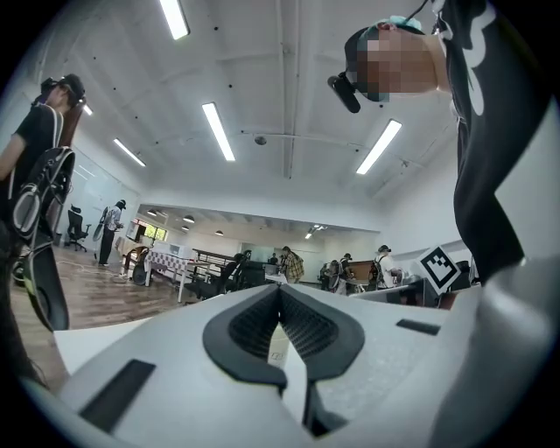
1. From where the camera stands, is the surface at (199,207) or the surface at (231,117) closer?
The surface at (231,117)
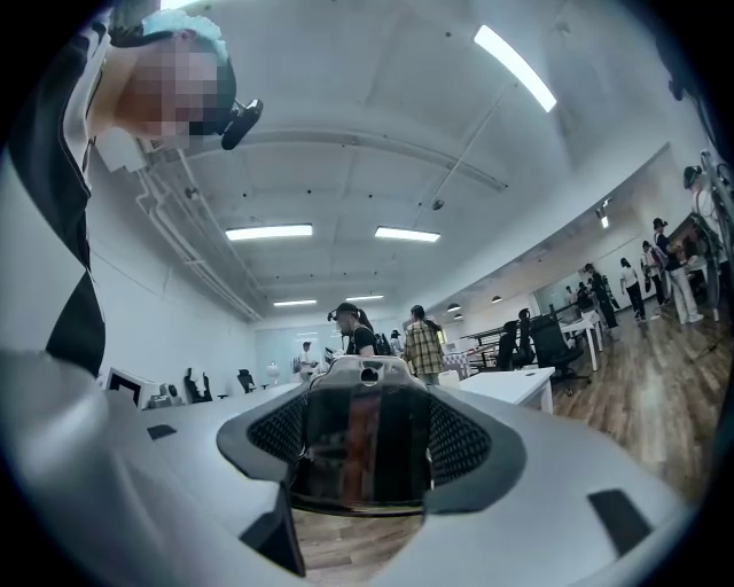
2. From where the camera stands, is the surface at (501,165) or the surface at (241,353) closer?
The surface at (501,165)
